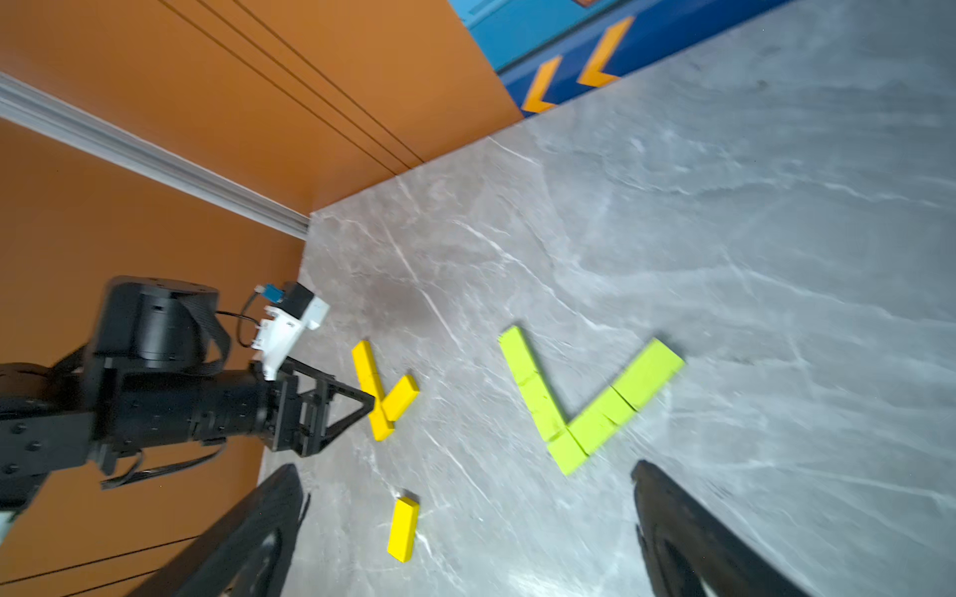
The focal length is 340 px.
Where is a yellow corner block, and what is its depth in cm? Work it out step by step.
Pixel: (400, 399)
Endpoints: (385, 416), (414, 380)
Size in the image = sqrt((414 - 385)^2 + (416 - 380)^2) = 46 px
Physical size: about 7.0 cm
Depth = focal length * physical size / size in the image = 340 * 7.0 / 46 = 51.7 cm
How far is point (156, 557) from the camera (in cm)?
57.5
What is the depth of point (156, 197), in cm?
62.9
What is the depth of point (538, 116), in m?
0.491
